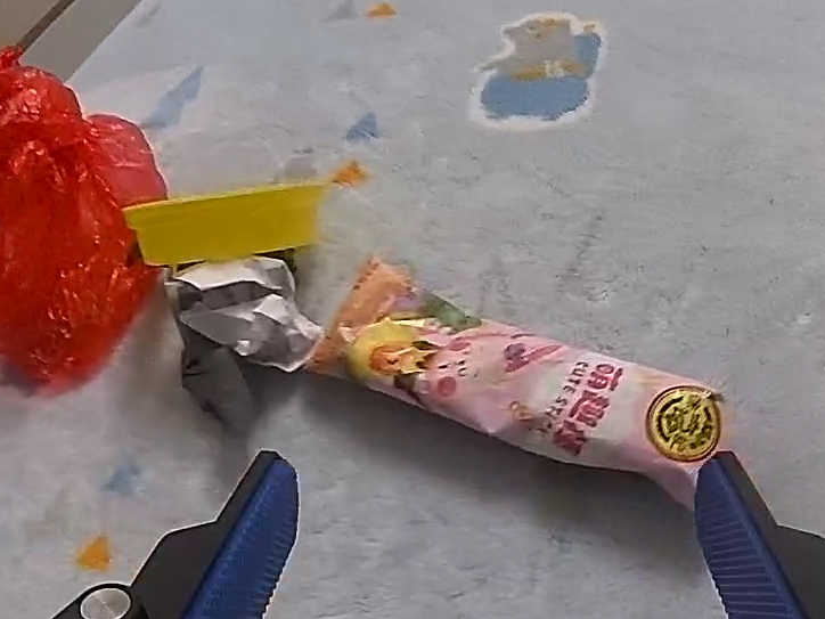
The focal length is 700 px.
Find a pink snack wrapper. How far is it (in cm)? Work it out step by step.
Pixel: (521, 388)
Edge pixels: (502, 439), (542, 335)
Apparent span = √((542 − 502)² + (439 − 335)²) = 111 px
Actual span ≈ 3.0 cm
Distance = focal length × actual span / apparent span = 700 × 3.0 / 111 = 18.9 cm
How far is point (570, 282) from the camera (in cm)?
22.3
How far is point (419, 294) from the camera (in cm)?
21.2
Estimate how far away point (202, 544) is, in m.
0.089
